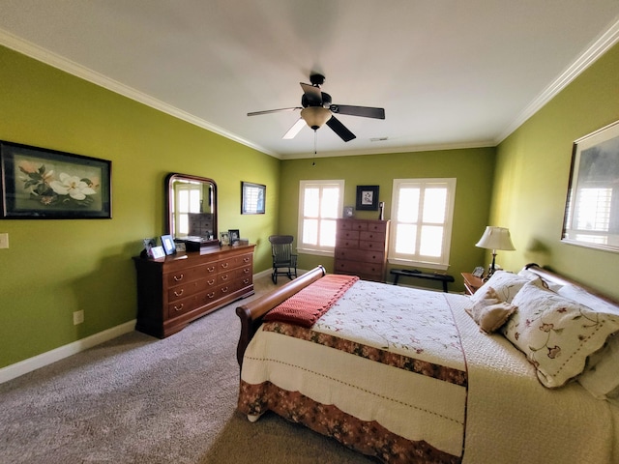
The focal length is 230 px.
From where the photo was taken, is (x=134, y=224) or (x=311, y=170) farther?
(x=311, y=170)

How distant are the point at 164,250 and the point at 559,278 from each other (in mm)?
3762

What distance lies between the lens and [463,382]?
1.16 m

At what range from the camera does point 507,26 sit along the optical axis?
4.77 ft

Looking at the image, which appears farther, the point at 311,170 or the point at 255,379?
the point at 311,170

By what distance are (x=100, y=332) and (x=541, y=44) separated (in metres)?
4.51

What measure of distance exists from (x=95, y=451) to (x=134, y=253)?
6.00ft

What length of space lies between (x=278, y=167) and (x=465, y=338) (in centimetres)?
456

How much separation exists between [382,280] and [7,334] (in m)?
4.33

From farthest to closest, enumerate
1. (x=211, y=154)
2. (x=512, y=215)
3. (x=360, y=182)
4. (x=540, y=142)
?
1. (x=360, y=182)
2. (x=211, y=154)
3. (x=512, y=215)
4. (x=540, y=142)

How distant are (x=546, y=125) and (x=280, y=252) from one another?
412 centimetres

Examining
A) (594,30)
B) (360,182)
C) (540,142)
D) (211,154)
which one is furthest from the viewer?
(360,182)

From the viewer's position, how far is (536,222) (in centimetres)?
227

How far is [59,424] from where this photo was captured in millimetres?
1505

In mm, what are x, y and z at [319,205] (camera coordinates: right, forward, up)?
(219, 4949, 572)

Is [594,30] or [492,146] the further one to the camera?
[492,146]

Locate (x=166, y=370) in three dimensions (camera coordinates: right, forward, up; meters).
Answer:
(-1.26, 2.03, -1.23)

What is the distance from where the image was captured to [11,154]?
1.78 meters

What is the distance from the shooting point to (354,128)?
3.28 metres

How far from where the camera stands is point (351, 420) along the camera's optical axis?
4.46 ft

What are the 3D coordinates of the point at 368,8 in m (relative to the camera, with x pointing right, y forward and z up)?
(0.35, 1.36, 1.33)

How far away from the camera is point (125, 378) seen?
192 cm

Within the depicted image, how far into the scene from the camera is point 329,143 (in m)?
4.09
